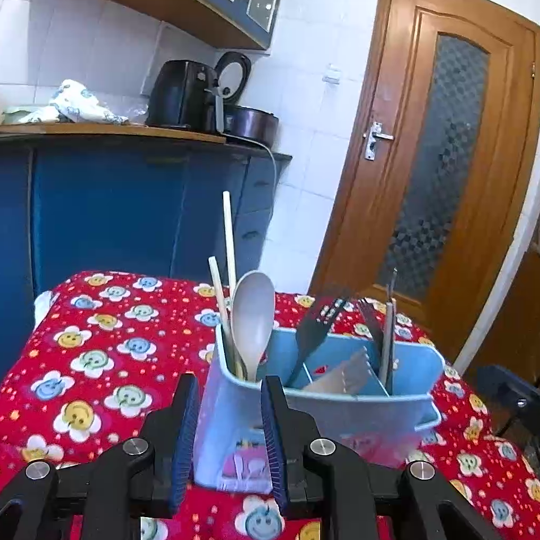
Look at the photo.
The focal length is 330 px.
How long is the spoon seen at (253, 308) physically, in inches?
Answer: About 2.5 inches, I think.
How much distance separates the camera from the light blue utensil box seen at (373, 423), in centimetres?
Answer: It's 18.6 centimetres away.
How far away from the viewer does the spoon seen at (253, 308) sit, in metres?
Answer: Somewhere near 0.202 metres.
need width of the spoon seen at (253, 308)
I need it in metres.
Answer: I'd estimate 0.027 metres.
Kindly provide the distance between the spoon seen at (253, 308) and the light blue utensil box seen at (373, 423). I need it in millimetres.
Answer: 109 millimetres or so.
